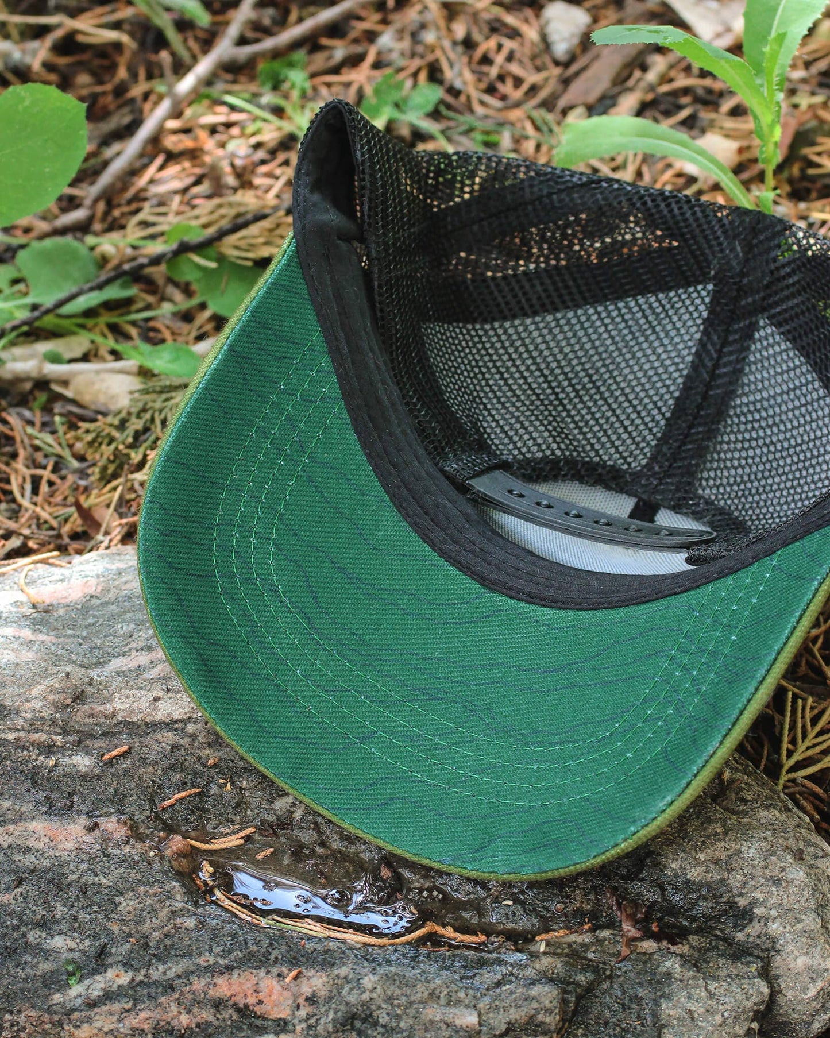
The distance from the fallen twig at (347, 933) to the green leaf at (641, 140) is 32.8 centimeters.
Measured across, the black fabric trim at (714, 361) comes to 1.7 centimeters.
The segment joining the black fabric trim at (714, 361) and the snapback buckle at (581, 517) has a length of 7.3 centimeters.
The longest visible dimension of the fallen twig at (347, 933) is 7.6 centimeters.
